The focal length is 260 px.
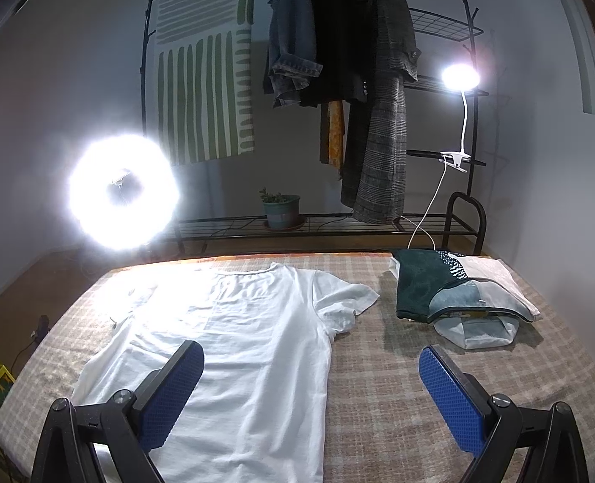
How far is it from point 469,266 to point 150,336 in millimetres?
605

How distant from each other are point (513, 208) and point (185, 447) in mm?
1649

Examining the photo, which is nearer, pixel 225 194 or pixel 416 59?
pixel 416 59

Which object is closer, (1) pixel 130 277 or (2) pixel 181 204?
(1) pixel 130 277

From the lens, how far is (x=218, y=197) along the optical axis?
5.373ft

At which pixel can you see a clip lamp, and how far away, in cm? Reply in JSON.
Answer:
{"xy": [459, 77], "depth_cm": 59.2}

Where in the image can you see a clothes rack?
[471, 215]

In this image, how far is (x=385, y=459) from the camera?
0.594 ft

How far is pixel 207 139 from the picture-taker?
0.948 m

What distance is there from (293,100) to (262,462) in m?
0.903

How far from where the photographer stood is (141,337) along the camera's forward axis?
377 millimetres

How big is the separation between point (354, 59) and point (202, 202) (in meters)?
1.325

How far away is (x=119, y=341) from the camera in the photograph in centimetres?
36.8

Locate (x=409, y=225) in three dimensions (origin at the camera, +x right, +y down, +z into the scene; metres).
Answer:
(0.491, -0.075, 1.070)

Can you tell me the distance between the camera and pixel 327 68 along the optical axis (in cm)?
67.9

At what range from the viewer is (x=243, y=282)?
20.85 inches

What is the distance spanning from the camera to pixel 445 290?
0.387m

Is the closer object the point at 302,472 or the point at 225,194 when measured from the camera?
the point at 302,472

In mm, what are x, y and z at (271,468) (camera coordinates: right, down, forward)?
(-30, 225, 186)
